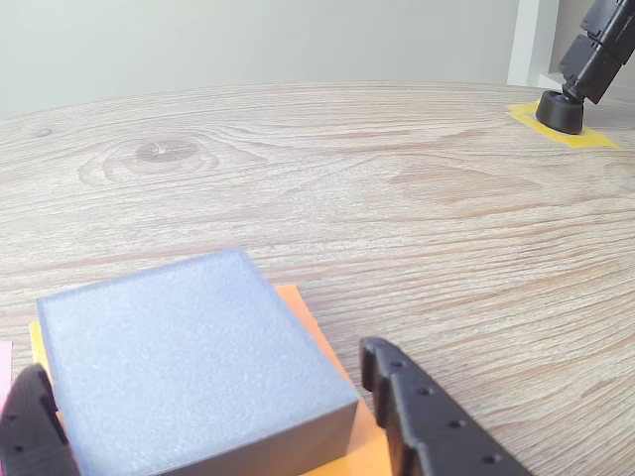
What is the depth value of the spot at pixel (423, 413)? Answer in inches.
Depth: 3.5 in.
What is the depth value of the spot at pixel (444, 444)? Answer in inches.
Depth: 3.1 in.
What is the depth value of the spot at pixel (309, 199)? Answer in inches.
Depth: 10.5 in.
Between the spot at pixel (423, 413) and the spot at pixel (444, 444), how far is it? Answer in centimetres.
approx 1.0 cm
